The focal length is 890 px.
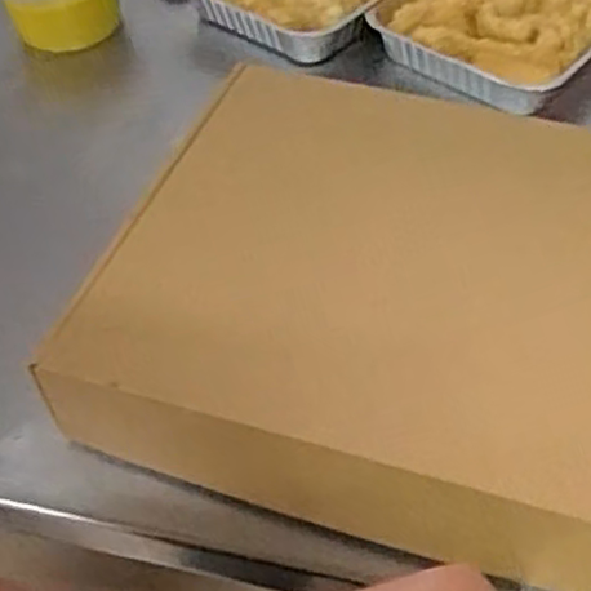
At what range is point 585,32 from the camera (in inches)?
30.26

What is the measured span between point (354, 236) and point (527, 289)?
105mm

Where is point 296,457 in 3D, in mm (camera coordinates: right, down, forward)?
(0, 83, 452)

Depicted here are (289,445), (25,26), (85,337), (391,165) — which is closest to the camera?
(289,445)

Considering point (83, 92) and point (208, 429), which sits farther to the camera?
point (83, 92)

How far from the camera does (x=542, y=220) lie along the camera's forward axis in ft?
1.71

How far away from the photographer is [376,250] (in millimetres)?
518

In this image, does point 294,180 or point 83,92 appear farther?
point 83,92

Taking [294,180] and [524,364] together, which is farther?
[294,180]

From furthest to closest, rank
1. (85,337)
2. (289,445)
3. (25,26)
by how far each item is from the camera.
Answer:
(25,26), (85,337), (289,445)

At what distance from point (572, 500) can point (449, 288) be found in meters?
0.14

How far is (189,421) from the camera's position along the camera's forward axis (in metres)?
0.47

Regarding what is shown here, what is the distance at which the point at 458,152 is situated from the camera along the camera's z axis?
565 mm

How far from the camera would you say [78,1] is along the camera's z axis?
799 millimetres

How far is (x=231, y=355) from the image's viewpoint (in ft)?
1.58

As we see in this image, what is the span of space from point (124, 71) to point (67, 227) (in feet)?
0.61

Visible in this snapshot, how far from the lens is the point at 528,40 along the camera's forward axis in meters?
0.73

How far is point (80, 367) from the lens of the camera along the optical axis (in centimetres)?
48.1

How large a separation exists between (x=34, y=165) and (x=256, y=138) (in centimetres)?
27.1

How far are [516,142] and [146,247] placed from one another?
241mm

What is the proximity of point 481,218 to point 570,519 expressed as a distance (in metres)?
0.19

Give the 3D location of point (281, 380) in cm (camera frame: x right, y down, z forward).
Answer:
(-0.7, 4.5, 46.7)

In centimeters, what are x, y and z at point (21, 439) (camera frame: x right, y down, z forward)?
(-16.9, 8.9, 55.1)
